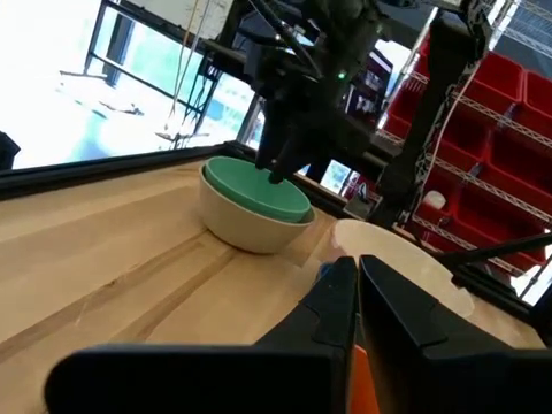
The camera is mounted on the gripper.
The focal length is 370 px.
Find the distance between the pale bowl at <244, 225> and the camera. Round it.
approximately 18 inches
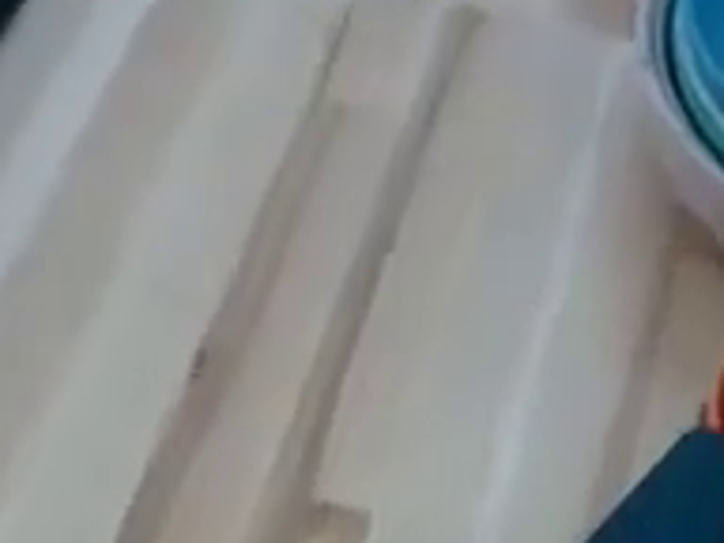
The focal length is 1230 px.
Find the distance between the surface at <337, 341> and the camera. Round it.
approximately 20 inches
